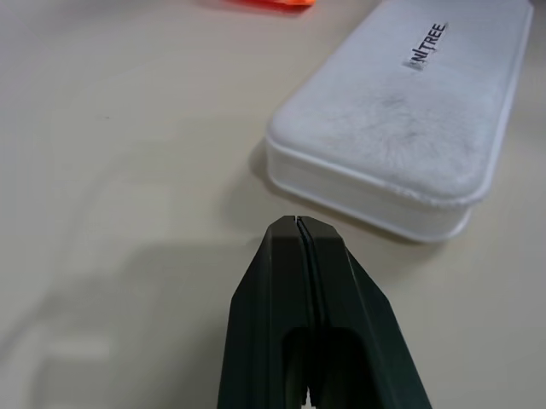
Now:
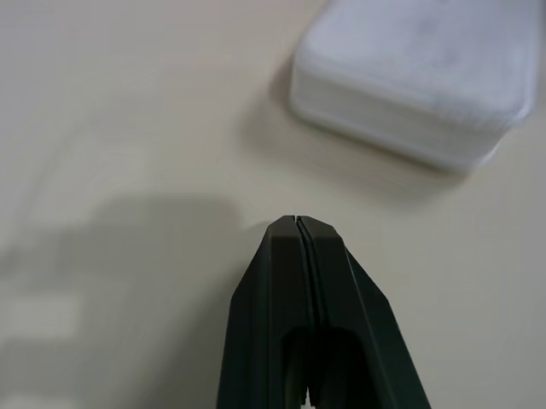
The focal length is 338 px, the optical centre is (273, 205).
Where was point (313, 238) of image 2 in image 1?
on the gripper
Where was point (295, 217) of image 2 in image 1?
on the gripper
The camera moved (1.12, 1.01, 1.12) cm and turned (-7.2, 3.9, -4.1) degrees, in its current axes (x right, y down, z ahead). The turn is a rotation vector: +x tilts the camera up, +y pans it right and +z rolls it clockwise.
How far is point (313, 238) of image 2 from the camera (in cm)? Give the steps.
In image 1: it moves with the camera, so can't triangulate
Estimated depth ≈ 7.4 cm
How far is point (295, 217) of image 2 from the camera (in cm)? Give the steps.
In image 1: it moves with the camera, so can't triangulate
Estimated depth ≈ 9.1 cm
